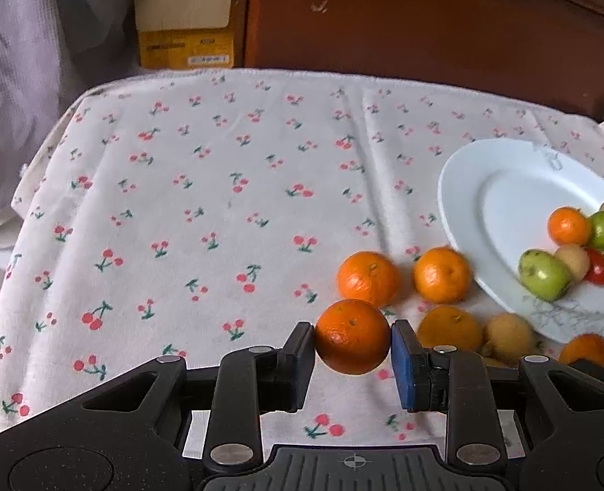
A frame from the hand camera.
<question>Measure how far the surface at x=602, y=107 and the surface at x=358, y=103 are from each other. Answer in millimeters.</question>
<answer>Around 315 mm</answer>
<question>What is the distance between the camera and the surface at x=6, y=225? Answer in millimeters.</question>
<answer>Around 508 mm</answer>
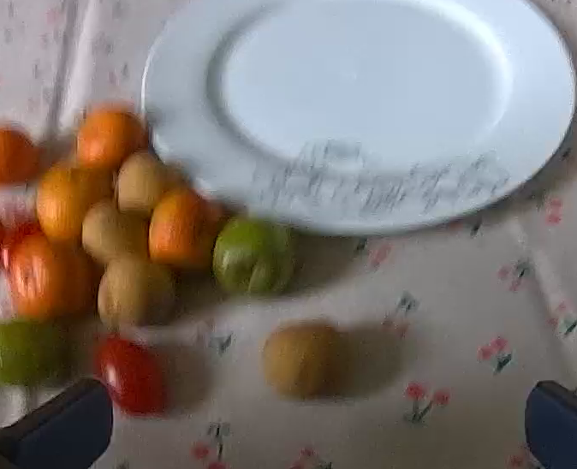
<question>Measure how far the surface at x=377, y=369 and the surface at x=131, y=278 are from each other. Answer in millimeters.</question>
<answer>Around 89 mm</answer>
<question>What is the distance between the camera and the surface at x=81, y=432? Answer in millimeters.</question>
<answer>Around 116 mm</answer>
